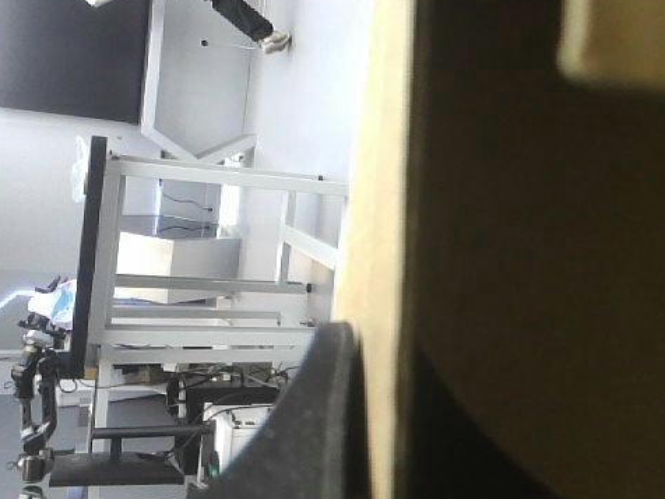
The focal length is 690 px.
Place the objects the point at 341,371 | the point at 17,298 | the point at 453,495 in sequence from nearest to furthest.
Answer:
the point at 453,495, the point at 341,371, the point at 17,298

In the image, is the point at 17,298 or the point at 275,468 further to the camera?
the point at 17,298

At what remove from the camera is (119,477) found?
244.3 cm

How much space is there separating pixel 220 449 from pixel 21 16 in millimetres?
2463

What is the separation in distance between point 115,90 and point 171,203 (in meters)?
0.66

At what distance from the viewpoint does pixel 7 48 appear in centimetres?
350.5

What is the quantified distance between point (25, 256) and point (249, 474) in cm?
405.1

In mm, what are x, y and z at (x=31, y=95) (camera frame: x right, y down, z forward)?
(-1540, -792, 3577)

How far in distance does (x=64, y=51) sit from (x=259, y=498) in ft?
12.78

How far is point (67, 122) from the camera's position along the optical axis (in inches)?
145.80

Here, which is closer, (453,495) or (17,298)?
(453,495)

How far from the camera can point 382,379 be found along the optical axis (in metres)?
0.10

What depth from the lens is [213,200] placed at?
383.5 centimetres

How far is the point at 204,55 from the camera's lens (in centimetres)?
348.0

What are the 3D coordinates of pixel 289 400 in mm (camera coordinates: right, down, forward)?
(-5, 20, 93)

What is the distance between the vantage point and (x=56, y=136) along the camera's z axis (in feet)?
12.16

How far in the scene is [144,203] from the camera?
3.73 meters

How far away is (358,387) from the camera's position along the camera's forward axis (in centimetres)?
10.0

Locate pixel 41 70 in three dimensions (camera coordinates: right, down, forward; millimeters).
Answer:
(-1488, -920, 3561)

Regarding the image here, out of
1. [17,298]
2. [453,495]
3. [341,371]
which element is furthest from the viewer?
[17,298]

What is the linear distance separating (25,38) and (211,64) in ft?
3.08

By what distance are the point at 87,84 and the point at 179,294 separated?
1.26 m
